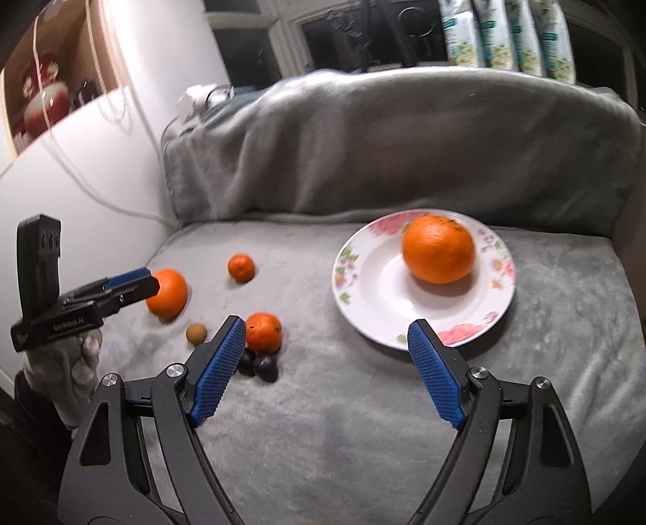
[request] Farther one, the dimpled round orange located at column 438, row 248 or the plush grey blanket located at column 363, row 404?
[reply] The dimpled round orange
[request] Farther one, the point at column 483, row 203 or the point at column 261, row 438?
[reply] The point at column 483, row 203
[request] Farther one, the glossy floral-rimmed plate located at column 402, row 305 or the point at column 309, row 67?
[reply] The point at column 309, row 67
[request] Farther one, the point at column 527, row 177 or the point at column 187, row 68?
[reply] The point at column 187, row 68
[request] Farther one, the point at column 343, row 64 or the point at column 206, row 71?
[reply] The point at column 343, row 64
